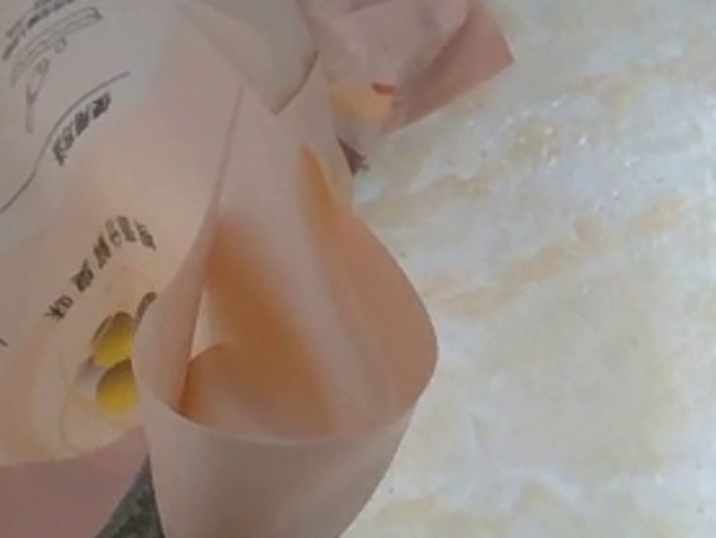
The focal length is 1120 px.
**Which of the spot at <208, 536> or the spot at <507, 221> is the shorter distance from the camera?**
I'd say the spot at <208, 536>.

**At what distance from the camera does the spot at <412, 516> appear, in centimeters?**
It's roughly 34.9 cm from the lens.

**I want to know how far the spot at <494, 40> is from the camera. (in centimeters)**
About 32.4 cm.

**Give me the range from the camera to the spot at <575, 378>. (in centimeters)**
Roughly 33.7 cm.

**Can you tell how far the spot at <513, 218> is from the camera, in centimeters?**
Somewhere near 33.2 cm.

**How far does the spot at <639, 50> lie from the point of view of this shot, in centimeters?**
It's 32.1 cm away.

